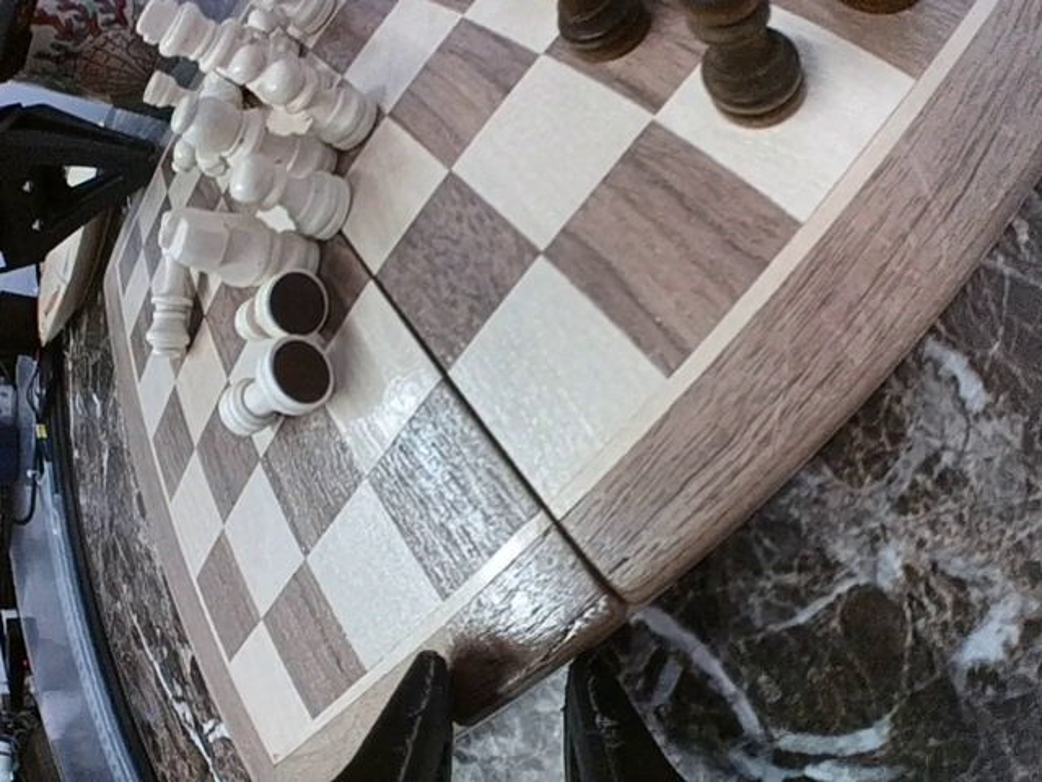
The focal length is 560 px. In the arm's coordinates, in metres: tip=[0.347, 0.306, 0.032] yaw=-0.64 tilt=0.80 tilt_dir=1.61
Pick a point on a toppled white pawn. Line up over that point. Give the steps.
Toppled white pawn: at (290, 383)
Going straight down, the gripper lands at: (508, 676)
Error right in the image ~ -0.045 m
Error up in the image ~ 0.057 m
Image right, in the arm's axes = (cos(yaw), sin(yaw)) = (cos(-0.64), sin(-0.64)) = (0.802, -0.597)
Image up, in the arm's axes = (-sin(yaw), cos(yaw)) = (0.597, 0.802)
Move = error right * image right + error up * image up = -0.045 * (0.802, -0.597) + 0.057 * (0.597, 0.802) = (-0.002, 0.073) m
New position = tip + move = (0.347, 0.306) + (-0.002, 0.073) = (0.345, 0.379) m
Distance to move = sqrt((-0.002)**2 + 0.073**2) = 0.073 m
Lined up already (within 0.02 m)? 0.073 >= 0.02, so no
